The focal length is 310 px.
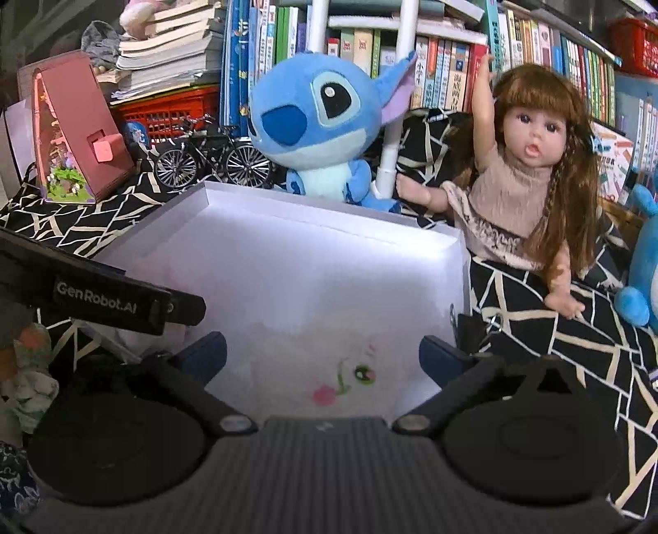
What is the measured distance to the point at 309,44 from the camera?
309mm

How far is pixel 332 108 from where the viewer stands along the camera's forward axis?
0.246 m

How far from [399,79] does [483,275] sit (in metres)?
0.215

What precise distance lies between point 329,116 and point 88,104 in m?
0.401

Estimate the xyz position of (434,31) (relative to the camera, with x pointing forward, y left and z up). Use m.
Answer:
(0.270, -0.129, 0.275)

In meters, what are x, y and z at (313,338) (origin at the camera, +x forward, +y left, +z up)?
(0.209, 0.009, -0.053)

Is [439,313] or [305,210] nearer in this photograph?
[439,313]

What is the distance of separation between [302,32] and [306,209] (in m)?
0.251

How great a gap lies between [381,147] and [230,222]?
0.209m

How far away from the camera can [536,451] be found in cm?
3.9

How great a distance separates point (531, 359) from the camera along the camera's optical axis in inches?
7.68

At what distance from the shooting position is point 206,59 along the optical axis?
32.4 centimetres

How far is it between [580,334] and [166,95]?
59.2cm

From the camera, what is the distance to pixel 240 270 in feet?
0.858

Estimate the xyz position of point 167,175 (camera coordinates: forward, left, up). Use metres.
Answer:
(0.389, 0.229, 0.126)

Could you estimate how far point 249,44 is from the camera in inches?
12.65

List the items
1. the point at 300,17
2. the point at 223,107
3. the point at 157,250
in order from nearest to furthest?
the point at 157,250 → the point at 300,17 → the point at 223,107

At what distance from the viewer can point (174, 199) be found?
0.302 metres

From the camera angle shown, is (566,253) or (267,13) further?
(267,13)

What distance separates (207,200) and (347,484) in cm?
35.9

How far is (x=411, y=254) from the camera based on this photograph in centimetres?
28.6

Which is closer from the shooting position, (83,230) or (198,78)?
(83,230)

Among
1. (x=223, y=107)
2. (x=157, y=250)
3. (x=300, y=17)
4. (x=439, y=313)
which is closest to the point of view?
(x=439, y=313)
